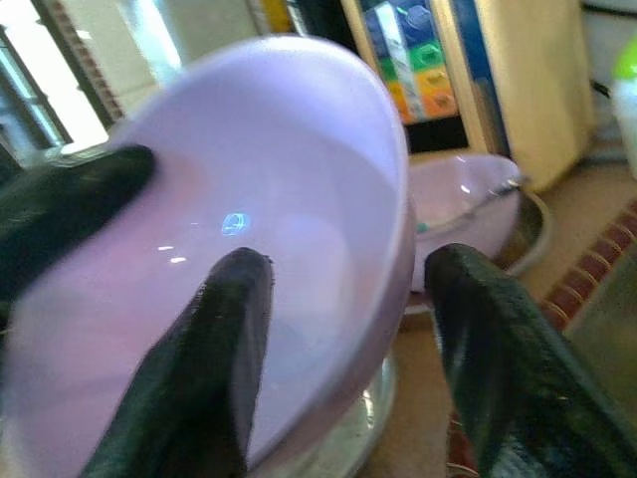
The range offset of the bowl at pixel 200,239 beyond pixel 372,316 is 94 mm.
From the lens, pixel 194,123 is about 164 mm away.
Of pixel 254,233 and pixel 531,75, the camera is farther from pixel 531,75.
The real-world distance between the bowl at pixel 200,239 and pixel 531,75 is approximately 266 mm.
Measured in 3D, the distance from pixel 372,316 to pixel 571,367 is 35 mm.
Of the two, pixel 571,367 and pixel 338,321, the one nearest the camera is pixel 571,367.
